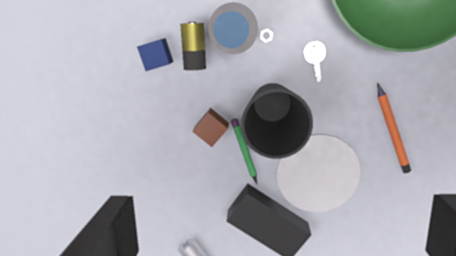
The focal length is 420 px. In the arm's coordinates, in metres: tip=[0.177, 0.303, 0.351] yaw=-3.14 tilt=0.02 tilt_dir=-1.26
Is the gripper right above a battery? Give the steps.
Battery: pixel (193, 46)
Spot straight below the gripper: (263, 92)
Error right in the picture ≈ -0.074 m
Error up in the picture ≈ 0.036 m
Picture right, in the arm's axes = (cos(yaw), sin(yaw)) = (cos(-3.14), sin(-3.14)) = (-1.000, -0.002)
Picture up, in the arm's axes = (-sin(yaw), cos(yaw)) = (0.002, -1.000)
Move = error right * picture right + error up * picture up = -0.074 * (-1.000, -0.002) + 0.036 * (0.002, -1.000) = (0.074, -0.036) m
New position = tip + move = (0.177, 0.303) + (0.074, -0.036) = (0.251, 0.267) m
Distance to move = sqrt(0.074^2 + (-0.036)^2) = 0.082 m
Lined up (within 0.02 m)? 0.082 >= 0.02, so no
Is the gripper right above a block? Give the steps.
Block: pixel (211, 127)
Spot straight below the gripper: (263, 92)
Error right in the picture ≈ -0.058 m
Error up in the picture ≈ -0.053 m
Picture right, in the arm's axes = (cos(yaw), sin(yaw)) = (cos(-3.14), sin(-3.14)) = (-1.000, -0.002)
Picture up, in the arm's axes = (-sin(yaw), cos(yaw)) = (0.002, -1.000)
Move = error right * picture right + error up * picture up = -0.058 * (-1.000, -0.002) + (-0.053) * (0.002, -1.000) = (0.058, 0.053) m
New position = tip + move = (0.177, 0.303) + (0.058, 0.053) = (0.235, 0.356) m
Distance to move = sqrt(0.058^2 + 0.053^2) = 0.079 m
Lined up (within 0.02 m)? 0.079 >= 0.02, so no
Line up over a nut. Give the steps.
Nut: pixel (269, 38)
Spot straight below the gripper: (263, 92)
Error right in the picture ≈ 0.009 m
Error up in the picture ≈ 0.043 m
Picture right, in the arm's axes = (cos(yaw), sin(yaw)) = (cos(-3.14), sin(-3.14)) = (-1.000, -0.002)
Picture up, in the arm's axes = (-sin(yaw), cos(yaw)) = (0.002, -1.000)
Move = error right * picture right + error up * picture up = 0.009 * (-1.000, -0.002) + 0.043 * (0.002, -1.000) = (-0.009, -0.043) m
New position = tip + move = (0.177, 0.303) + (-0.009, -0.043) = (0.168, 0.260) m
Distance to move = sqrt((-0.009)^2 + (-0.043)^2) = 0.044 m
Lined up before moving (within 0.02 m)? 0.044 >= 0.02, so no
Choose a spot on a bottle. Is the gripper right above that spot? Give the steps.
Bottle: pixel (233, 28)
Spot straight below the gripper: (263, 92)
Error right in the picture ≈ -0.026 m
Error up in the picture ≈ 0.057 m
Picture right, in the arm's axes = (cos(yaw), sin(yaw)) = (cos(-3.14), sin(-3.14)) = (-1.000, -0.002)
Picture up, in the arm's axes = (-sin(yaw), cos(yaw)) = (0.002, -1.000)
Move = error right * picture right + error up * picture up = -0.026 * (-1.000, -0.002) + 0.057 * (0.002, -1.000) = (0.026, -0.057) m
New position = tip + move = (0.177, 0.303) + (0.026, -0.057) = (0.203, 0.246) m
Distance to move = sqrt(0.026^2 + (-0.057)^2) = 0.063 m
Lined up (within 0.02 m)? 0.063 >= 0.02, so no
